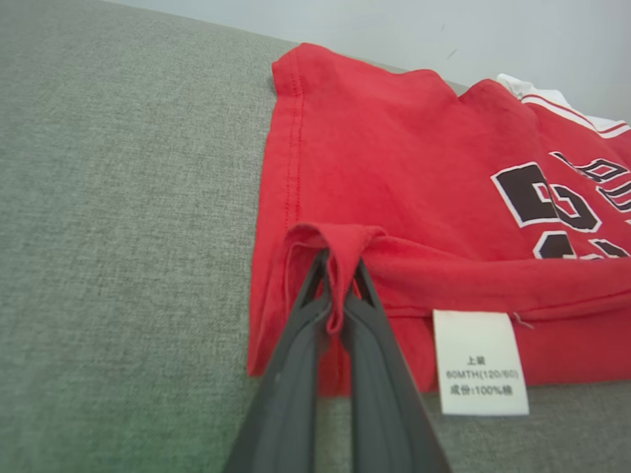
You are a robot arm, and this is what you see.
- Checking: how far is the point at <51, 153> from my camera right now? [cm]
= 13.3
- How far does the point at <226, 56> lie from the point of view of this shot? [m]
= 0.235
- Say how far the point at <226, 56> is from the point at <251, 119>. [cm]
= 9.4
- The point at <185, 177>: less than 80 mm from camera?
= Nope
